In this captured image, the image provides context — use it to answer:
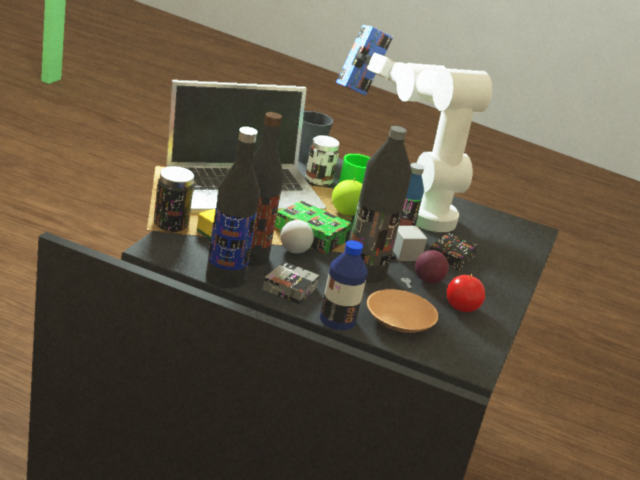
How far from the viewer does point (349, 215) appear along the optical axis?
2125 mm

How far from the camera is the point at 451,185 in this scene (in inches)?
83.09

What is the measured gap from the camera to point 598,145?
454.0cm

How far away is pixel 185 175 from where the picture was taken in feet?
6.24

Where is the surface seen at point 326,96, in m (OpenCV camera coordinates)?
(0.032, -0.713, 4.756)

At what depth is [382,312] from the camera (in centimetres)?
179.4

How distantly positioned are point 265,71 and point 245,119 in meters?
2.79

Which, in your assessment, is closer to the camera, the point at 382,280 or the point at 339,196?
the point at 382,280

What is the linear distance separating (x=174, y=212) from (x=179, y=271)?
6.08 inches

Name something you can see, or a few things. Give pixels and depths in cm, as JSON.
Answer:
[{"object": "bowl", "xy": [402, 310], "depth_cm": 181.4}, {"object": "bottle", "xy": [344, 288], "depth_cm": 168.1}]

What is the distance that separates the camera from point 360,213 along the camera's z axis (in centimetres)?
184.5

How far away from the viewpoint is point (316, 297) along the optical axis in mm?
1807

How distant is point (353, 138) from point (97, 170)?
1.25 m

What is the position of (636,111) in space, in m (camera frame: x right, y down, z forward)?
(1.455, -0.591, 4.400)

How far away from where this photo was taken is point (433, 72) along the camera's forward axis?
7.229 feet

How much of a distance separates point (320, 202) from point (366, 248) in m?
0.32

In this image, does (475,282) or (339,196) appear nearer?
(475,282)

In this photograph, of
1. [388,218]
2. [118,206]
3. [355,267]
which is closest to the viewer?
[355,267]
